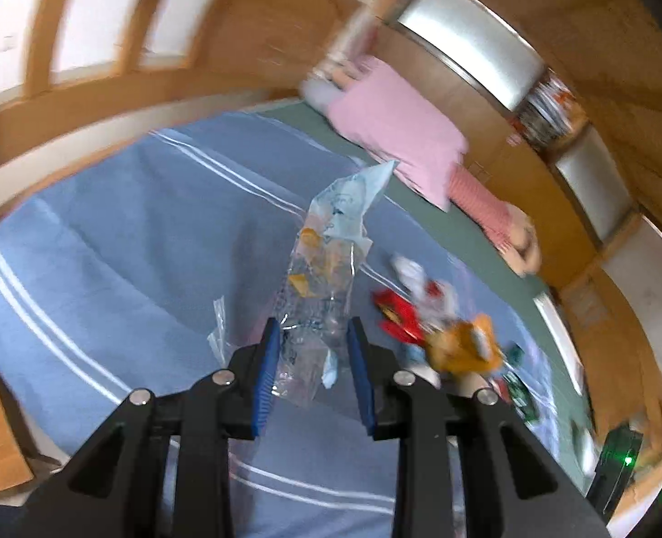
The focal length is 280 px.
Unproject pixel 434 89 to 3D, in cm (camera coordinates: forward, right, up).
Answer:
(109.0, 52.3, 85.9)

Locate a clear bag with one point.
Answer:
[324,259]

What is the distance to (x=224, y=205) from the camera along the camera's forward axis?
1.047ft

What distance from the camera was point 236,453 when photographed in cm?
17.1

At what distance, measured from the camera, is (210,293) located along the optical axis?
0.241 m

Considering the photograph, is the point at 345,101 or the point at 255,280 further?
the point at 345,101

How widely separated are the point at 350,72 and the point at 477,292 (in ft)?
2.746

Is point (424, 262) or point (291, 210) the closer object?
point (291, 210)

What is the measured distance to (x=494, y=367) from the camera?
0.297 meters

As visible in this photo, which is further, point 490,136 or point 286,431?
point 490,136

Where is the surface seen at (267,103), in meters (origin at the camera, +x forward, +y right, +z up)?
(0.659, -0.169, 0.457)

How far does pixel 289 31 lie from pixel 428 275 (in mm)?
657

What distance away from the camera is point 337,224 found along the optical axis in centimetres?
15.2

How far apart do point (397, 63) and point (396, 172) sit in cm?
75.2

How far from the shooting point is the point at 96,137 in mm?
245

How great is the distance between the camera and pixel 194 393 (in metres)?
0.065

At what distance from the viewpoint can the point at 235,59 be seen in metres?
0.426

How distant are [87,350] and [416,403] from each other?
222 millimetres
